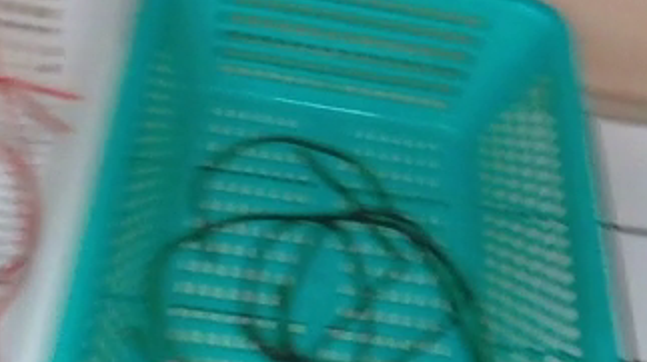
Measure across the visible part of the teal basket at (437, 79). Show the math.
True size ≈ 26.0 cm
Edges: (99, 179), (610, 306)
Apparent size = √((610 - 99)² + (306 - 179)²) = 527 px
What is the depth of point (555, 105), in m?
0.466
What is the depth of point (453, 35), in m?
0.507
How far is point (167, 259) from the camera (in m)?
0.480
